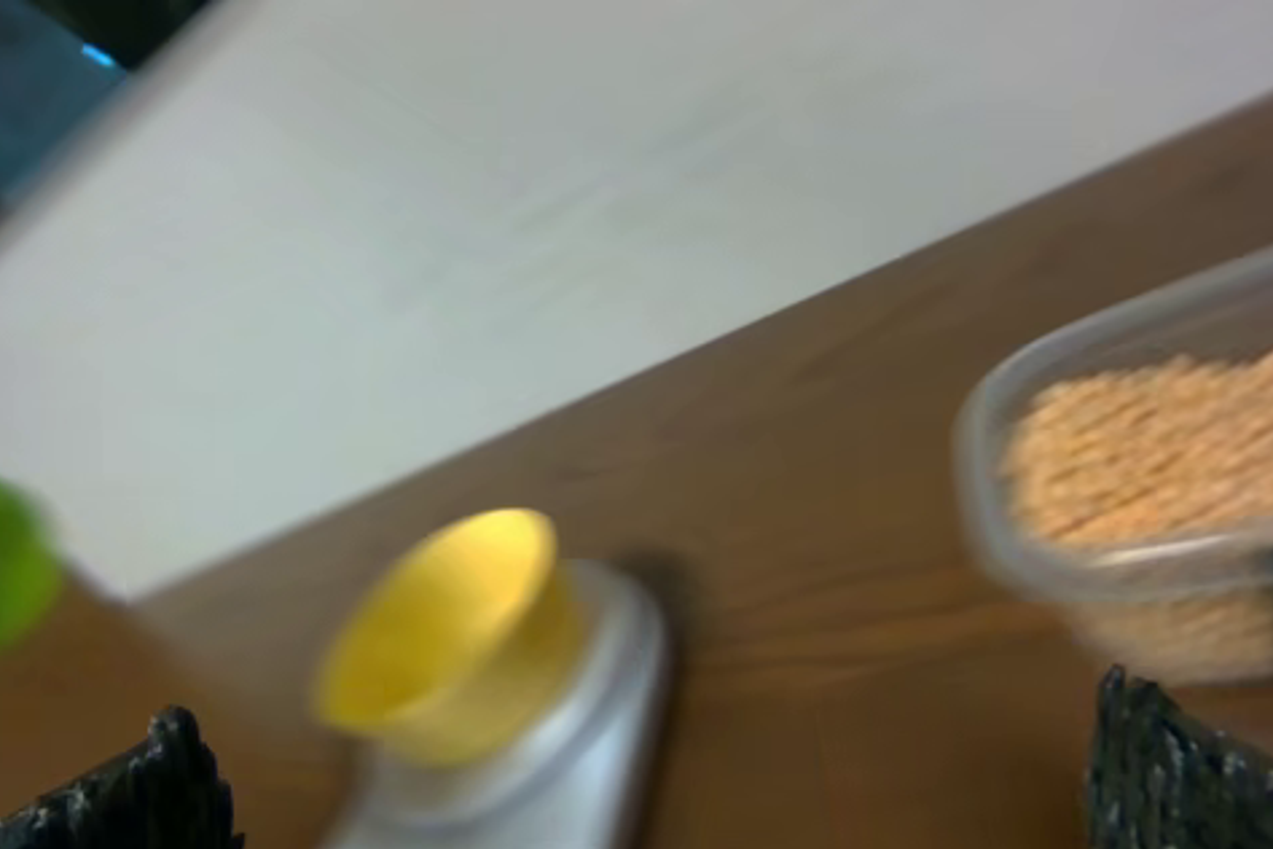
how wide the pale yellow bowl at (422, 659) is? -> Approximately 9.8 cm.
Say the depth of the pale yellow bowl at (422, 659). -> Approximately 40.7 cm.
